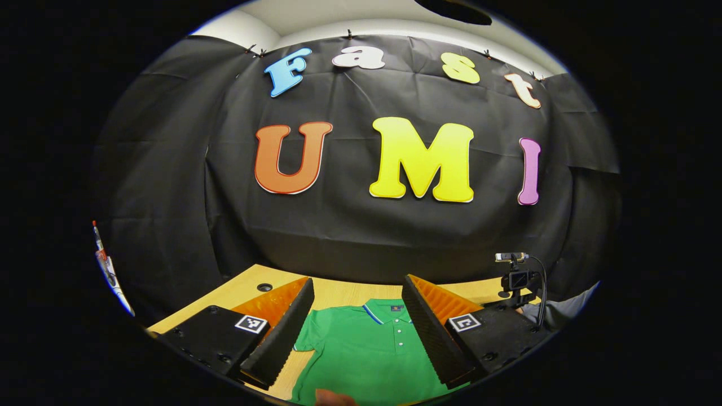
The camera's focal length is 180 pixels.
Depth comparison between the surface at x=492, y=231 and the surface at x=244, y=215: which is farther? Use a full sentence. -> Comparing the surface at x=492, y=231 with the surface at x=244, y=215, the object at greater depth is the surface at x=244, y=215.
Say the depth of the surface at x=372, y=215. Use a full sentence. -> The surface at x=372, y=215 lies at roughly 54.7 cm from the camera.
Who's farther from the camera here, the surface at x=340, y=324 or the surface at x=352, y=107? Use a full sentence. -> Checking the surface at x=340, y=324 against the surface at x=352, y=107, the farther from the camera turns out to be the surface at x=352, y=107.
